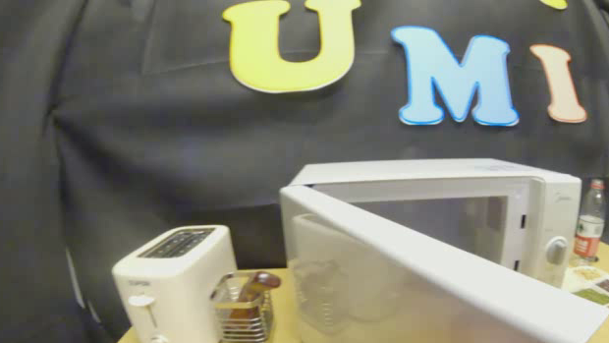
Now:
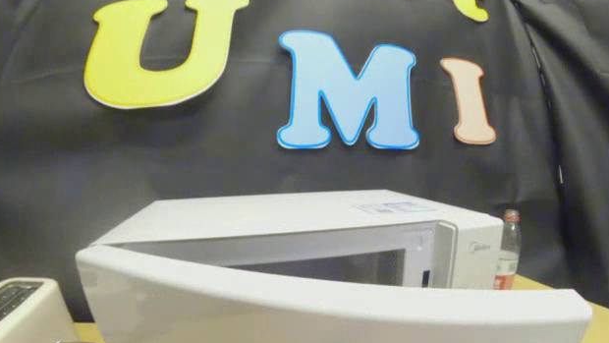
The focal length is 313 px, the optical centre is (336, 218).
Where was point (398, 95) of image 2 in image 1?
[497, 79]
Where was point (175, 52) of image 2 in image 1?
[307, 46]
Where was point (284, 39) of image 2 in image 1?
[395, 34]
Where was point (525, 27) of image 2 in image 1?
[601, 12]
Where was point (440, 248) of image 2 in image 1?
[533, 197]
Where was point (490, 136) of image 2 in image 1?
[581, 115]
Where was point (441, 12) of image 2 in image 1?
[523, 2]
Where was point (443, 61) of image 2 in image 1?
[533, 48]
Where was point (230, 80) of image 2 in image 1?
[356, 68]
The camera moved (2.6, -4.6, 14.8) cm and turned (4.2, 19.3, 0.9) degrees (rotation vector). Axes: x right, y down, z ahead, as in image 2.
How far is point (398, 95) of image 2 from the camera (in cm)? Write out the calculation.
Same point in image 1: (497, 79)
Lens distortion: too large to triangulate
Estimated depth ≈ 74.7 cm
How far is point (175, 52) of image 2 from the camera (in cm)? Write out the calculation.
Same point in image 1: (307, 46)
Lens distortion: too large to triangulate
Estimated depth ≈ 51.8 cm
